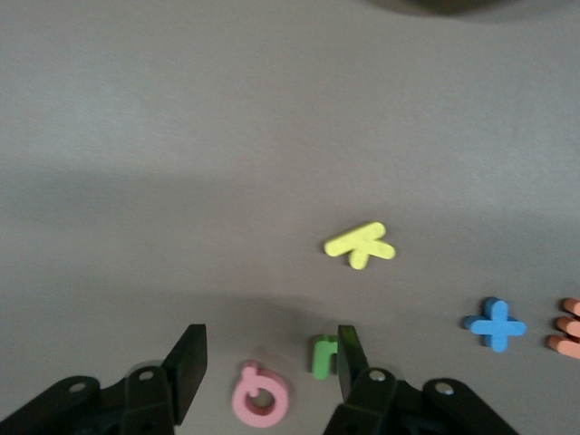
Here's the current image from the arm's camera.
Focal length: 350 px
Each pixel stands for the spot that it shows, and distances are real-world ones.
The distance from the spot at pixel (487, 262) to the spot at pixel (135, 157) is 20.6 cm.
Measured from the camera, the spot at pixel (487, 262) is 19.7 cm away.
The spot at pixel (408, 54) sits 18.4 cm from the camera.
Out of the spot at pixel (125, 389) and the spot at pixel (203, 87), closest to the camera is the spot at pixel (125, 389).
The camera sees the spot at pixel (135, 157) at a depth of 19.5 cm.
